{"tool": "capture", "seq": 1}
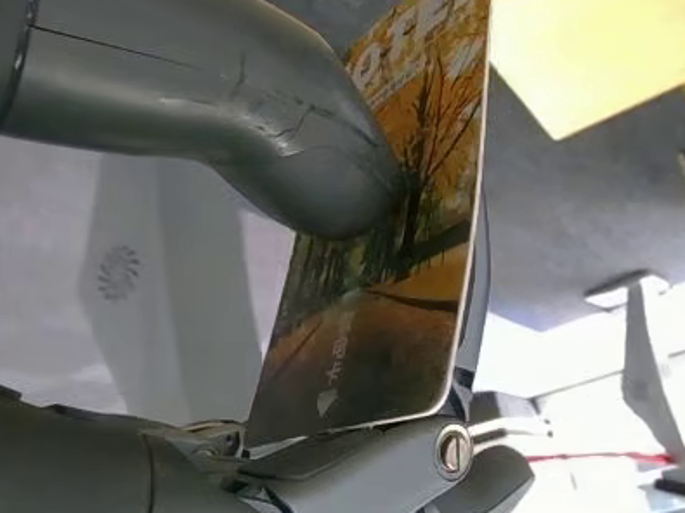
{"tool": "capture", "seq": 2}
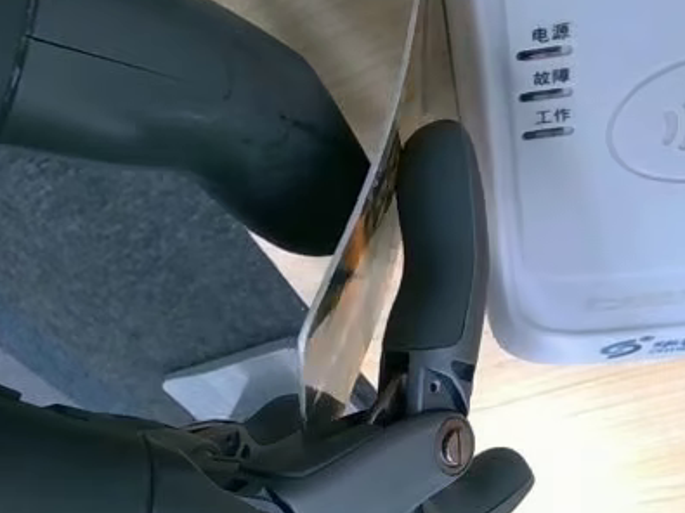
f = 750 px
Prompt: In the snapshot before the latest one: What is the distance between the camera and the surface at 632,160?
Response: 2.35 m

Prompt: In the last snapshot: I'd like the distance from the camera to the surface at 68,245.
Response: 1.32 m

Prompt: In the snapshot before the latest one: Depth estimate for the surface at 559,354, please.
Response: 4.10 m

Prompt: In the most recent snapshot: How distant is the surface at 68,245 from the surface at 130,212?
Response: 0.15 m

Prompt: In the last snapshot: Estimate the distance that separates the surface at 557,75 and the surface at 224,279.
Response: 1.24 m

